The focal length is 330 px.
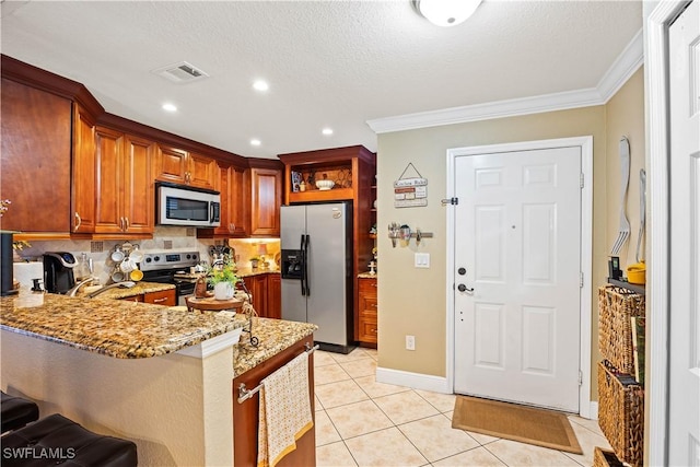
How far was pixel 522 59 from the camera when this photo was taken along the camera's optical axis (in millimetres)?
1926

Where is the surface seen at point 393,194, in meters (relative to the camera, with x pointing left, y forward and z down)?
(-0.39, 2.97, -0.35)

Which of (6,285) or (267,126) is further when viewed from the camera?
(267,126)

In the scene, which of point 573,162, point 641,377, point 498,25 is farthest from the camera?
point 573,162

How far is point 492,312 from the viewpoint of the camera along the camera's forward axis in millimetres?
2662

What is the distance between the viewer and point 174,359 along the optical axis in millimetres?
1021

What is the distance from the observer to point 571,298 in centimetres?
246

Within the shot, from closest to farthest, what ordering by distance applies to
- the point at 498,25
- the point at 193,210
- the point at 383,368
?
the point at 498,25
the point at 383,368
the point at 193,210

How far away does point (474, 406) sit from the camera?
258 centimetres

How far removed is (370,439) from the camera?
86.2 inches

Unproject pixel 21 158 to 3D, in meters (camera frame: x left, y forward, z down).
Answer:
(2.00, 2.02, -0.46)

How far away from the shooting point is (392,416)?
8.05ft

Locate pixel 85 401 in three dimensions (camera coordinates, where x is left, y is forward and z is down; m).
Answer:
(0.96, 1.21, 0.61)

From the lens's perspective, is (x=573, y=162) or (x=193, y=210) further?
(x=193, y=210)

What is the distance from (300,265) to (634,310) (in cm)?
316

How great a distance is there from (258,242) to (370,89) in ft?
10.5

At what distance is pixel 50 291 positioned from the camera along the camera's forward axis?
244 centimetres

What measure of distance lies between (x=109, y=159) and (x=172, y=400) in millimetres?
2670

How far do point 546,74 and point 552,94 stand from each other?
351 millimetres

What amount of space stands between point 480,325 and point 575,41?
6.57ft

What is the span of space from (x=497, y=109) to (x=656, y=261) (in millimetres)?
1867

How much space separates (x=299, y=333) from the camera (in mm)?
1487
